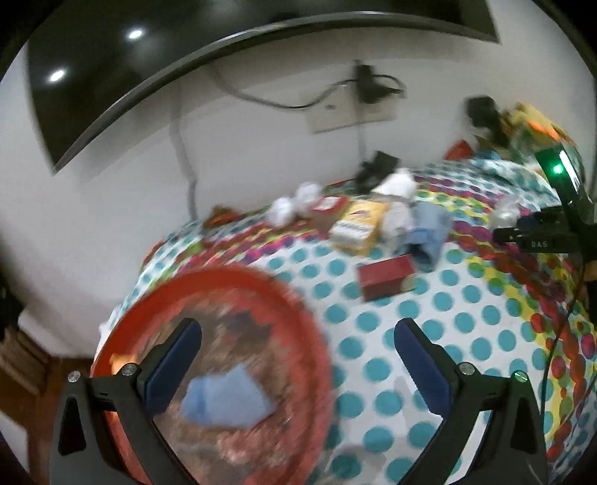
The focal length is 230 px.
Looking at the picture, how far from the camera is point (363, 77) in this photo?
0.293m

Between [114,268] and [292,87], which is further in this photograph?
[114,268]

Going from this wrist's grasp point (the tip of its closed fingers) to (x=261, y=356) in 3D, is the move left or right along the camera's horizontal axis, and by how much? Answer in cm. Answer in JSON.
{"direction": "left", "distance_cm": 3.8}

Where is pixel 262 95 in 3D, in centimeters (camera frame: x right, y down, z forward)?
(-6.2, -27.7, 33.2)

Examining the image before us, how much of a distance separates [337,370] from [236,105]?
0.424 m

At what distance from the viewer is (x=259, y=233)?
15.42 inches

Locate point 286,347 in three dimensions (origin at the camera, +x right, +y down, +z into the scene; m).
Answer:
(-0.012, 0.095, 0.221)

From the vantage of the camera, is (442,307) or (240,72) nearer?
(442,307)

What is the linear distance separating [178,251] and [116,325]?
0.602ft

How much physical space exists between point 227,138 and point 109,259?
493mm

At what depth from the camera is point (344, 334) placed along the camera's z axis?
0.709 ft

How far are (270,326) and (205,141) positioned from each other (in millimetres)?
349

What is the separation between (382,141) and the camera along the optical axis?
16.00 inches

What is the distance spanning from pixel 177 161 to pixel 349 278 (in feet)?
1.268

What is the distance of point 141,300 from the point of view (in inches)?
11.29

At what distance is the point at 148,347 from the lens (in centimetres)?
25.9

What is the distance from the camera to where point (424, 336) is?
0.084 meters

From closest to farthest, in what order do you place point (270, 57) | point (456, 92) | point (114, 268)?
1. point (270, 57)
2. point (456, 92)
3. point (114, 268)

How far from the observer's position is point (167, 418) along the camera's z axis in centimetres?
17.5

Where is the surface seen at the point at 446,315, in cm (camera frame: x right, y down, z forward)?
(15.1, 6.3, 19.1)

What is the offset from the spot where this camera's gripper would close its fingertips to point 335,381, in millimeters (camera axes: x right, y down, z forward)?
(34, 80, 51)

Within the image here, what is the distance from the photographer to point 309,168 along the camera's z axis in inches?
17.09

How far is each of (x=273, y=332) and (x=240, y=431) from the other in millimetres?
114

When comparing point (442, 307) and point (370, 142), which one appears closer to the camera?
point (442, 307)

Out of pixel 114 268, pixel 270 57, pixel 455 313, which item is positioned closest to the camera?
pixel 455 313

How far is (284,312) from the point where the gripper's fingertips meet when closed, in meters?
0.125

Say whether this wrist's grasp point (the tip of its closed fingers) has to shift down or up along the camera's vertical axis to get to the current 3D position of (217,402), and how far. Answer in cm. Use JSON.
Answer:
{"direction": "down", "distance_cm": 8.5}
